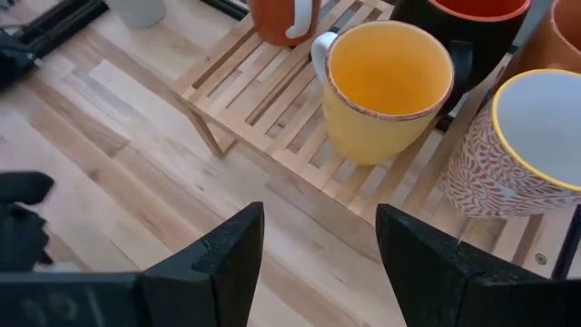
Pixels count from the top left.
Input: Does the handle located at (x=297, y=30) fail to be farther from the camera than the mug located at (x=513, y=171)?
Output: no
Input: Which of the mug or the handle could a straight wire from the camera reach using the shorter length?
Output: the mug
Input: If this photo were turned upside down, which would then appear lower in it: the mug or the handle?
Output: the handle
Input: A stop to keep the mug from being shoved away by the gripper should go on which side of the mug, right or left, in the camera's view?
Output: right
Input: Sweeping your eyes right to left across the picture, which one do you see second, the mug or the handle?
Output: the handle
